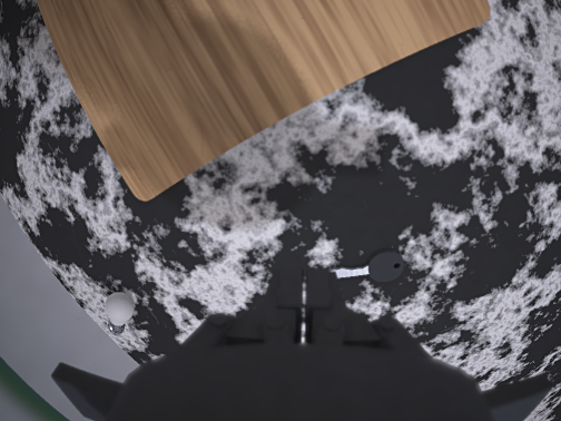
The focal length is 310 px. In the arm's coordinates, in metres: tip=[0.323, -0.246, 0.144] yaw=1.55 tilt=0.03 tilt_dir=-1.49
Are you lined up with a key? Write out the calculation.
Key: pixel (376, 266)
Going straight down, the gripper lands at: (308, 218)
Gap right in the image ≈ 0.041 m
Gap up in the image ≈ -0.028 m
Image right, in the arm's axes = (cos(yaw), sin(yaw)) = (cos(1.55), sin(1.55)) = (0.021, 1.000)
Image up, in the arm's axes = (-sin(yaw), cos(yaw)) = (-1.000, 0.021)
Move = gap right × image right + gap up × image up = 0.041 × (0.021, 1.000) + (-0.028) × (-1.000, 0.021) = (0.029, 0.040) m
New position = tip + move = (0.323, -0.246) + (0.029, 0.040) = (0.352, -0.206) m
Length of the move = √(0.029² + 0.040²) = 0.049 m
Lined up (within 0.02 m)? 0.049 ≥ 0.02, so no
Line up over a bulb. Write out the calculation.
Bulb: pixel (118, 311)
Going straight down, the gripper lands at: (308, 218)
Gap right in the image ≈ -0.129 m
Gap up in the image ≈ -0.072 m
Image right, in the arm's axes = (cos(yaw), sin(yaw)) = (cos(1.55), sin(1.55)) = (0.021, 1.000)
Image up, in the arm's axes = (-sin(yaw), cos(yaw)) = (-1.000, 0.021)
Move = gap right × image right + gap up × image up = -0.129 × (0.021, 1.000) + (-0.072) × (-1.000, 0.021) = (0.069, -0.131) m
New position = tip + move = (0.323, -0.246) + (0.069, -0.131) = (0.392, -0.377) m
Length of the move = √(0.069² + (-0.131)²) = 0.148 m
Lined up before the move (within 0.02 m)? 0.148 ≥ 0.02, so no
